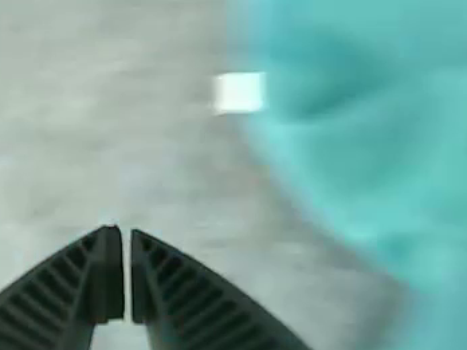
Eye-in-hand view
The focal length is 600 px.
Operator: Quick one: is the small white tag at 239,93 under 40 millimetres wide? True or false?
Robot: true
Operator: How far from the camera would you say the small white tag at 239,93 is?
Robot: I'd say 210 millimetres.
